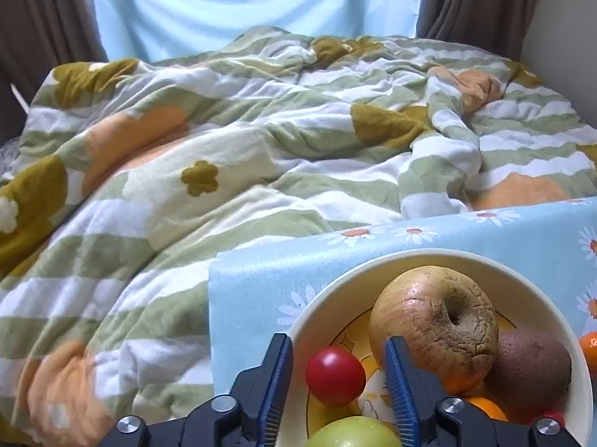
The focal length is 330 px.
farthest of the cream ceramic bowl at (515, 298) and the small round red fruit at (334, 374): cream ceramic bowl
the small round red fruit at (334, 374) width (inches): 1.3
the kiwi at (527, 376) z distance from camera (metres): 0.155
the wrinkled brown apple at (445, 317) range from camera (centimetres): 14.7
